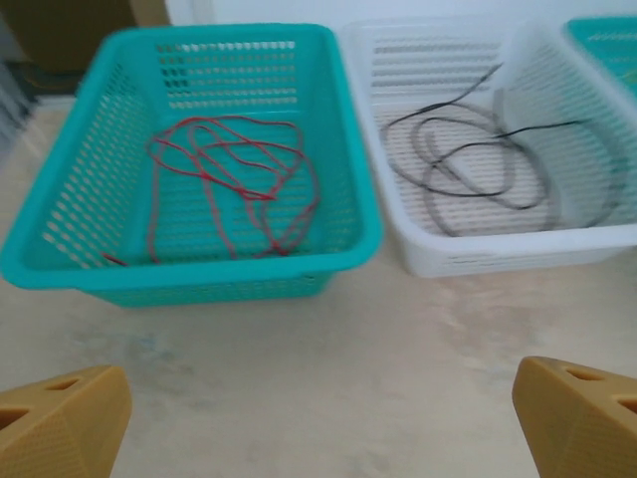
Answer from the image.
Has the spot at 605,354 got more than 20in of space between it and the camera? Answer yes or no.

No

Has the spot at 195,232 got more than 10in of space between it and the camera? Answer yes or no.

Yes

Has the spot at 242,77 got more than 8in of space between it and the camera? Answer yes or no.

Yes

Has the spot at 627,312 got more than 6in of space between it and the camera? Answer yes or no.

Yes

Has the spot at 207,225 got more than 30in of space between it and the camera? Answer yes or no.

No

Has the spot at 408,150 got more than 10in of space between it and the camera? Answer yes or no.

Yes

